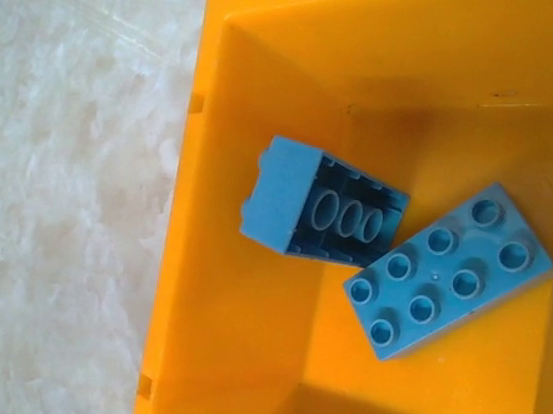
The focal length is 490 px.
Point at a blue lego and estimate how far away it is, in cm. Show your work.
Pixel: (314, 208)
Edge pixels: (305, 255), (341, 162)
Size in the image = sqrt((341 - 305)^2 + (255 - 162)^2) = 100 px
True size ≈ 3.0 cm
Distance from the camera = focal length * true size / size in the image = 490 * 3.0 / 100 = 14.7 cm
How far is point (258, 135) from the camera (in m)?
0.16
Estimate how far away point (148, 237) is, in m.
0.28
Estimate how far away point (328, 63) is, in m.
0.16
